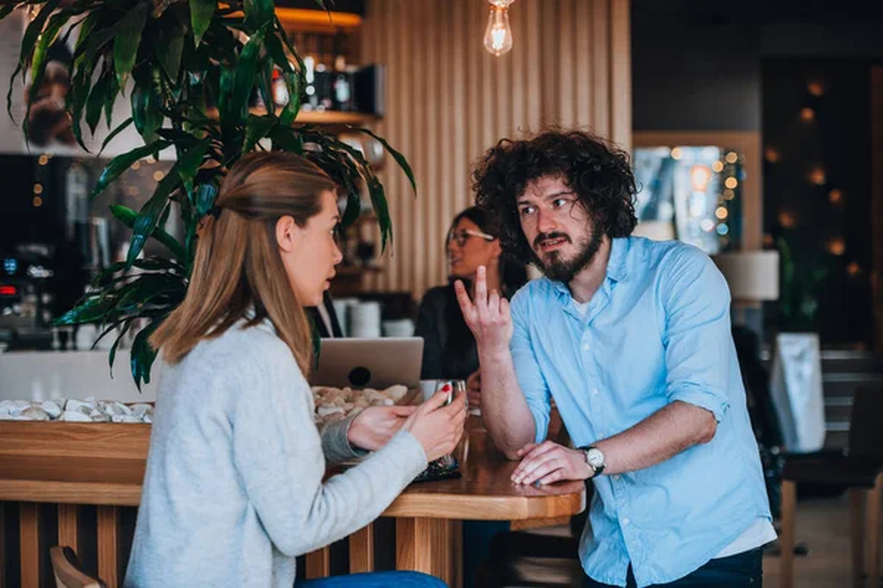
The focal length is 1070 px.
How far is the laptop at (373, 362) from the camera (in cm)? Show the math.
Opposite edges: (316, 364), (422, 362)
Real span ≈ 30.2 cm
Apparent span = √((422 − 316)² + (364 − 362)²) = 106 px
Distance from the camera = focal length × real span ÷ apparent span = 1070 × 30.2 ÷ 106 = 304.8 cm
